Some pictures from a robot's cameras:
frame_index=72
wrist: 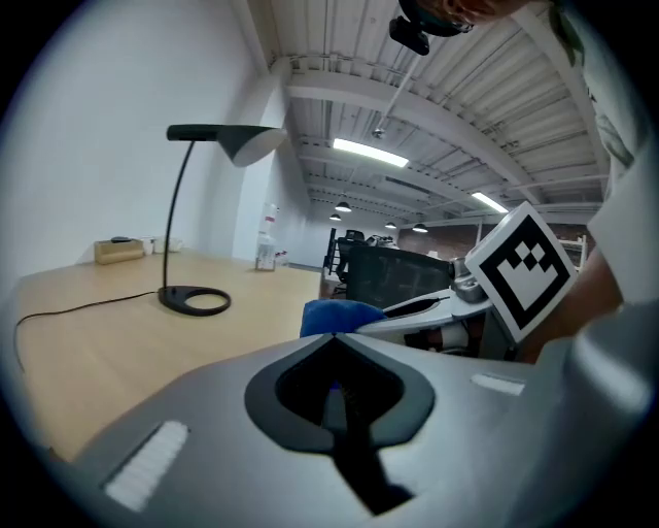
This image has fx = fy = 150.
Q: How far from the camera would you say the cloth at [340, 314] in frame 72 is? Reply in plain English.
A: It's roughly 0.16 meters from the lens.
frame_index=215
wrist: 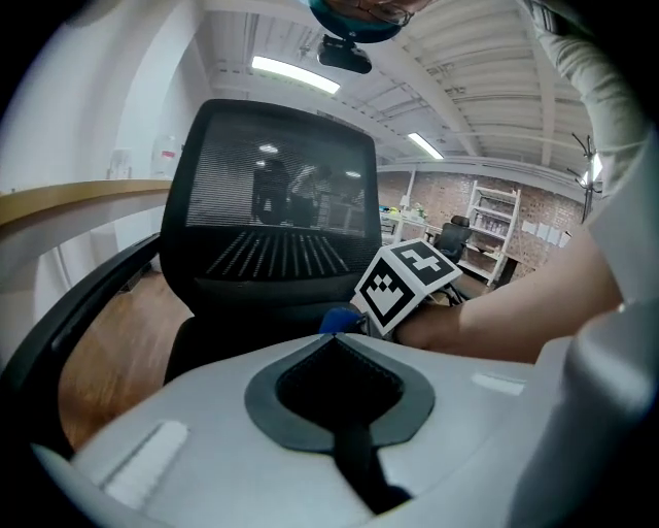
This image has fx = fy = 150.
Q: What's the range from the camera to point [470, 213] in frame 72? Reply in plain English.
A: 3.80 meters or so.
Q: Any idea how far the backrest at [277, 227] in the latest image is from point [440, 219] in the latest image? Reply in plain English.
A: Best guess: 4.81 meters.
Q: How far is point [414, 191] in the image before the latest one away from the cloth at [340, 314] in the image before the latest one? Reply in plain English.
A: ~4.59 meters
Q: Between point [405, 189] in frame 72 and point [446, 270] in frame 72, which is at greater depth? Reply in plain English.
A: Point [405, 189] in frame 72 is the more distant one.
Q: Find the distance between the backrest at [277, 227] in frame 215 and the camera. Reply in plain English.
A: I'd estimate 0.32 meters.
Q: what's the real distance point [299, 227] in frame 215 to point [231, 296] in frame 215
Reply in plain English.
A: Around 0.22 meters.
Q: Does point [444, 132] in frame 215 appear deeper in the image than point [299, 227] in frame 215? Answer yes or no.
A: yes
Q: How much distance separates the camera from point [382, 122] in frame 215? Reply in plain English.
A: Roughly 2.96 meters.
